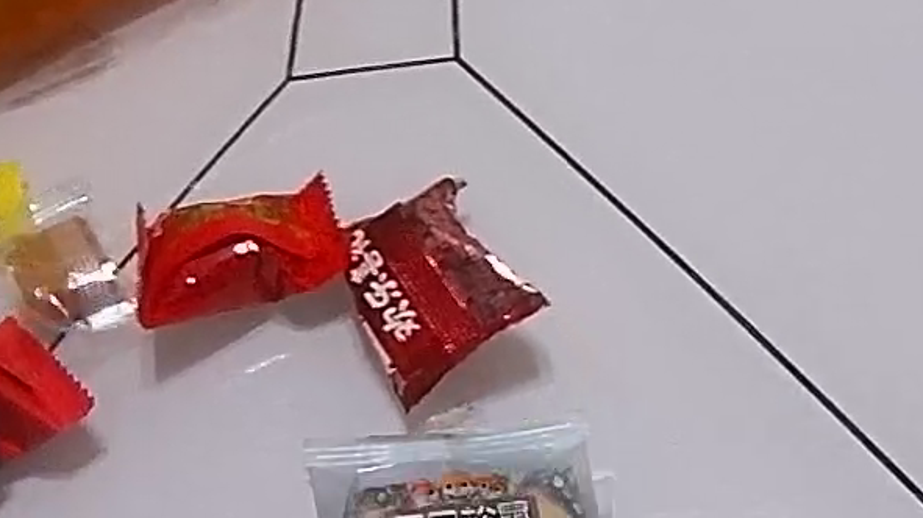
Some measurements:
Were the wrist camera rolled upside down about its lens axis, would the small red candy at pixel (210, 259) show up to the right or left of the dark red wrapper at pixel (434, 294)? right
Moving from the dark red wrapper to the small red candy at pixel (210, 259), does the horizontal pixel coordinate increase? no
